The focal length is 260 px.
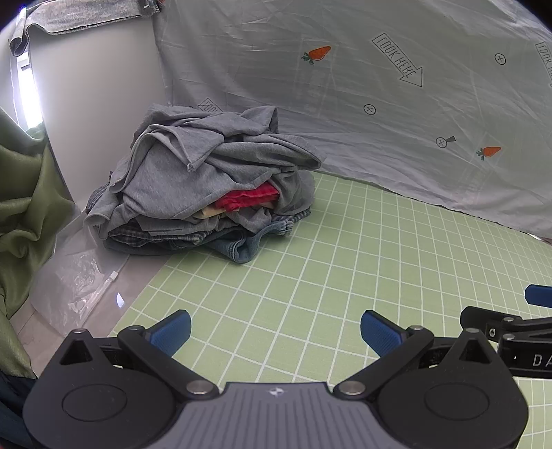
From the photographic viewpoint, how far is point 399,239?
0.452 meters

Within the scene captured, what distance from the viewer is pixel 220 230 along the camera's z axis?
416 millimetres

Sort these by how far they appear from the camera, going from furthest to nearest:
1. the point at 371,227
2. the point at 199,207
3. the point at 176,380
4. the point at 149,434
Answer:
the point at 371,227 > the point at 199,207 > the point at 176,380 > the point at 149,434

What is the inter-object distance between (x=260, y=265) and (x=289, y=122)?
436 mm

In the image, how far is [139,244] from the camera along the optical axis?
40.4cm

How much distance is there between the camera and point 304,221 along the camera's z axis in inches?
19.43

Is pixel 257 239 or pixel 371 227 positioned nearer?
pixel 257 239

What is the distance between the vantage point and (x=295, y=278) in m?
0.387

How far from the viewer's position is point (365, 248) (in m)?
0.437

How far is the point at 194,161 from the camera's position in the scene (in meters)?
0.347

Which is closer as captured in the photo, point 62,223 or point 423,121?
point 62,223

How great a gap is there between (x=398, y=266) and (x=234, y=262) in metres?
0.278

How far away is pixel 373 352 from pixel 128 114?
30.02 inches

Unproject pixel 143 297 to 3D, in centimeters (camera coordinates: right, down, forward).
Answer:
(-20.3, 7.6, 35.6)

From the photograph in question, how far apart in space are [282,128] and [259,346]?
57.4cm

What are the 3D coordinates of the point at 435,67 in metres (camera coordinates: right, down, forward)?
(0.356, -0.397, 0.372)

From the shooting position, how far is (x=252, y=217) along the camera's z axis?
420 millimetres

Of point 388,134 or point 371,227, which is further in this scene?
point 388,134

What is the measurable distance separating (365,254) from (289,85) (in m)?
0.455

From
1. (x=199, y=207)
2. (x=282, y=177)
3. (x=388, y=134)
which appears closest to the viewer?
(x=199, y=207)

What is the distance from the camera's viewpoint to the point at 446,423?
0.038 meters

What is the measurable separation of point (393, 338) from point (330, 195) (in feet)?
1.654

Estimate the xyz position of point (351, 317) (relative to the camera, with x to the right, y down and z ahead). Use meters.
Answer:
(0.106, 0.095, 0.331)
